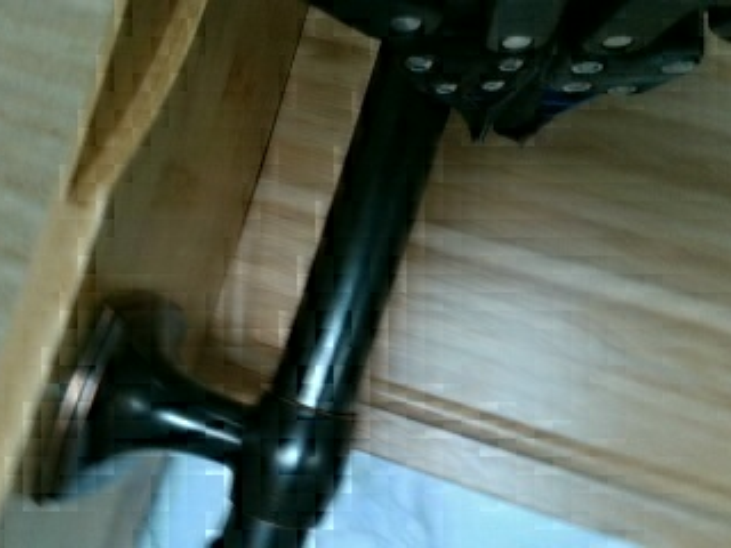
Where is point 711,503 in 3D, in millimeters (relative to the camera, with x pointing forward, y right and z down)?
(217, 105, 69)

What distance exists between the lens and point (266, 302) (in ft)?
0.786

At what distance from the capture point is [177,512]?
0.241m

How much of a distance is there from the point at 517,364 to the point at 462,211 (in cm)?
5.3

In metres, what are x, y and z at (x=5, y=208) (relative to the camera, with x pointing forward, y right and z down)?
(0.256, -0.132, -0.024)

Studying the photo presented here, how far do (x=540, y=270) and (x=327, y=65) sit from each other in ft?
0.328

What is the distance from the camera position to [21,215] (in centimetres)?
25.5

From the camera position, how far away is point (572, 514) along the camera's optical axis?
8.77 inches

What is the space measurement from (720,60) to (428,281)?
0.381 feet

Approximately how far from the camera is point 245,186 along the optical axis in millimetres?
229

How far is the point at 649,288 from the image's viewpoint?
0.735ft

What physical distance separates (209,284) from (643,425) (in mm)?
143

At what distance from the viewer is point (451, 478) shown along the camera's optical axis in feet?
0.751

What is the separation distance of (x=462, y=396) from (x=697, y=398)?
0.234 ft

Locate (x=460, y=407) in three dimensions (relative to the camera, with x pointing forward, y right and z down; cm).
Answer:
(23.0, 3.1, 4.3)

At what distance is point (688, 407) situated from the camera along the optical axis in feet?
0.721

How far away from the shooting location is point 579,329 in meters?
0.226
